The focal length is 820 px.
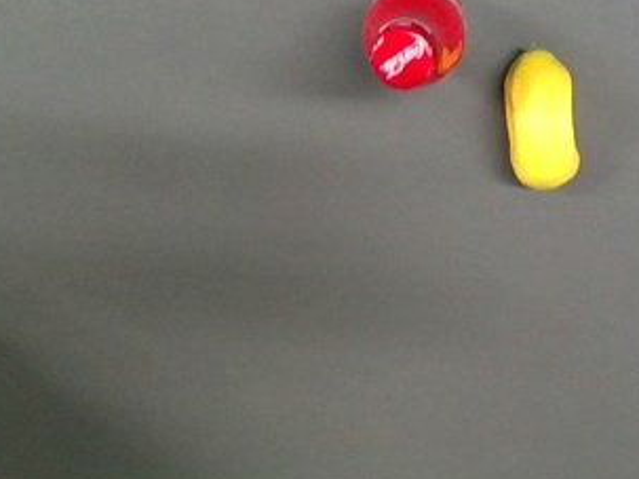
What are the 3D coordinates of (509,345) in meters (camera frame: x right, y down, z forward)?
(0.135, 0.075, 0.567)

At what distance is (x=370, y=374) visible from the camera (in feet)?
1.95

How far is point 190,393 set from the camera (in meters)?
0.62

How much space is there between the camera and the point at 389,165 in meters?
0.54

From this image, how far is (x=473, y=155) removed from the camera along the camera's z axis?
523mm

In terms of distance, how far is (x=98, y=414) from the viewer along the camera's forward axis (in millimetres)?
641

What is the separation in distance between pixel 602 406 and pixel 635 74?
241 millimetres

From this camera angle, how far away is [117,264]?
59.3 cm

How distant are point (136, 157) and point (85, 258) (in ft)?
0.28

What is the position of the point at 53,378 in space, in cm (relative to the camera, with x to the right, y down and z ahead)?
(-19.7, 10.5, 63.5)

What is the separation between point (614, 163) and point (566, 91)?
0.08 m

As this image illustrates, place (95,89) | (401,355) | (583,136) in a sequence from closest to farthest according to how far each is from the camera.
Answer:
(583,136)
(95,89)
(401,355)

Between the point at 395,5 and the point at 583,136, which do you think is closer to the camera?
the point at 395,5

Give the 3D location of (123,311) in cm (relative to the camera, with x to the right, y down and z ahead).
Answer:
(-13.9, 5.2, 60.6)

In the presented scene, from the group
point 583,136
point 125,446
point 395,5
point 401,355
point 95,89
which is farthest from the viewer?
point 125,446

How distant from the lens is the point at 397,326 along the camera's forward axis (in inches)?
22.68

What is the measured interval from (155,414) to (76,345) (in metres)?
0.08

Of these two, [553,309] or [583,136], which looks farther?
[553,309]

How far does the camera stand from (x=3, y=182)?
1.914ft

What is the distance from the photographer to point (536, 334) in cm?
56.1

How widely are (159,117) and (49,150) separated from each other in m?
0.08

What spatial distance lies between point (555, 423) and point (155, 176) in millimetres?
336

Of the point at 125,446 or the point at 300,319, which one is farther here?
the point at 125,446
